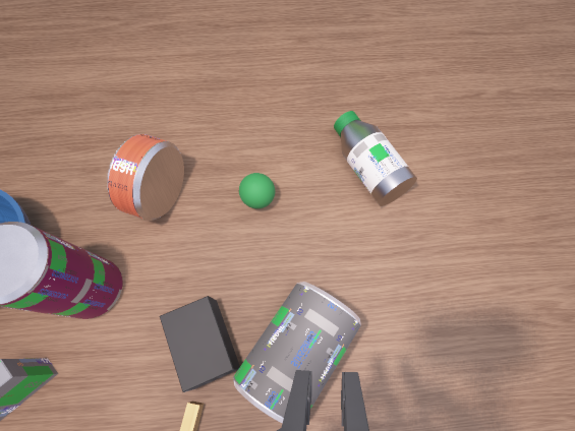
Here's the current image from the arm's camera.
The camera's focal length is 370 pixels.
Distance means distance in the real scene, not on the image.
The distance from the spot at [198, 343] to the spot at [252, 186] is 17 centimetres.
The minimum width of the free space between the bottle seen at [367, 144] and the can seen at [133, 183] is 17 centimetres.
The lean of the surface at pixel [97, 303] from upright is 0 deg.
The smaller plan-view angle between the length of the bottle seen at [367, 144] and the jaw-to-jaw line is 56 deg.
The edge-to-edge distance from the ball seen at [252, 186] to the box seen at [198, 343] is 11 centimetres.
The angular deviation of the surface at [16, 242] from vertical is 90 deg.
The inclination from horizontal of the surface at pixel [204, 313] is 0 deg.
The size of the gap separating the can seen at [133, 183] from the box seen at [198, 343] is 10 centimetres.
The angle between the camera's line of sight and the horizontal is 68 deg.
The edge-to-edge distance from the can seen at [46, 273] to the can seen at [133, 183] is 5 centimetres.
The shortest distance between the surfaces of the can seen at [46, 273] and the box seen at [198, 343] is 6 centimetres.
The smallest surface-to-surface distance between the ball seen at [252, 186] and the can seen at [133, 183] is 7 centimetres.
